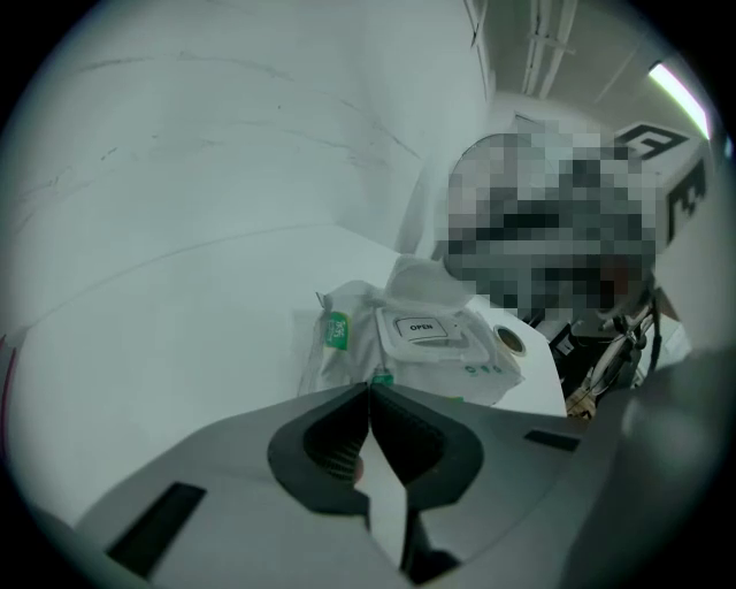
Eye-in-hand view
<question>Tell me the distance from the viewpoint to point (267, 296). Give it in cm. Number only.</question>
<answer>19.9</answer>
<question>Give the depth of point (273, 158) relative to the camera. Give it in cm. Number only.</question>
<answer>26.2</answer>
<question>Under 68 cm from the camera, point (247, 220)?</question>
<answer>yes</answer>
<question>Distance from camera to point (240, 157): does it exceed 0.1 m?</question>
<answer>yes</answer>
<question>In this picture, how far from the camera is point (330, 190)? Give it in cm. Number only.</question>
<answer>42.4</answer>
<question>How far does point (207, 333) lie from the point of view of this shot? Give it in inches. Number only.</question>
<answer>5.3</answer>
